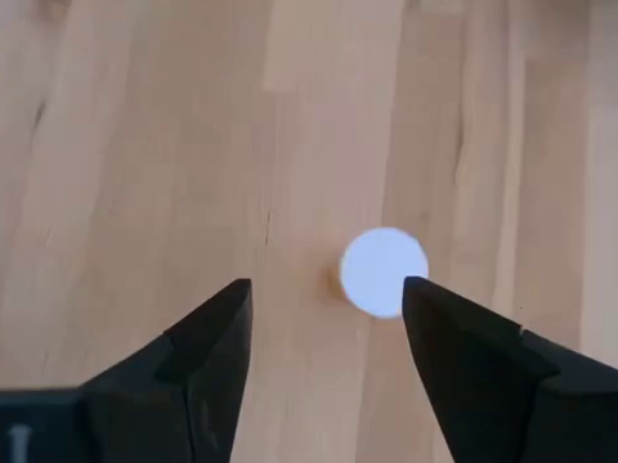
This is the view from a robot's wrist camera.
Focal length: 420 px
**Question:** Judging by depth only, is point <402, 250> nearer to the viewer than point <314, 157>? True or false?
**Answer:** True

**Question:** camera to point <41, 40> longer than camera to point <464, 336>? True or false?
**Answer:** True

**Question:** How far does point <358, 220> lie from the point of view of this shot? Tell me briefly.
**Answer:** Roughly 284 mm.

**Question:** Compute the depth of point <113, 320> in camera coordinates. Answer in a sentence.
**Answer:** It's about 261 mm away.

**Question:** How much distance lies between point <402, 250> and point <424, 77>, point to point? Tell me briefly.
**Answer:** Around 154 mm, point to point.

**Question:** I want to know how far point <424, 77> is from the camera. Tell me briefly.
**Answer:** Roughly 304 mm from the viewpoint.

